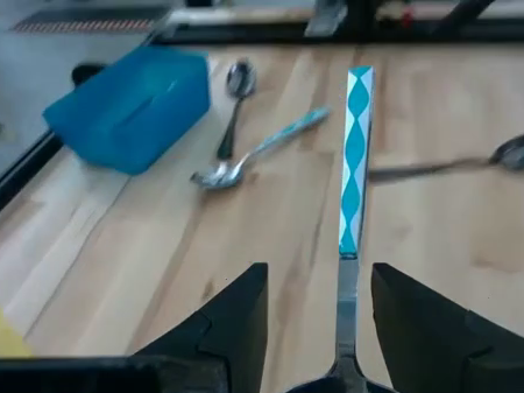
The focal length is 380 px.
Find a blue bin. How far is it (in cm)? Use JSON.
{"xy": [115, 144], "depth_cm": 40.2}
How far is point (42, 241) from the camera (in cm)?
38.1
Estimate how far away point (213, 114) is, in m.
0.51
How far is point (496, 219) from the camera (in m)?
0.34
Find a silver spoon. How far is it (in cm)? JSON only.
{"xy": [221, 180], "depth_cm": 39.9}
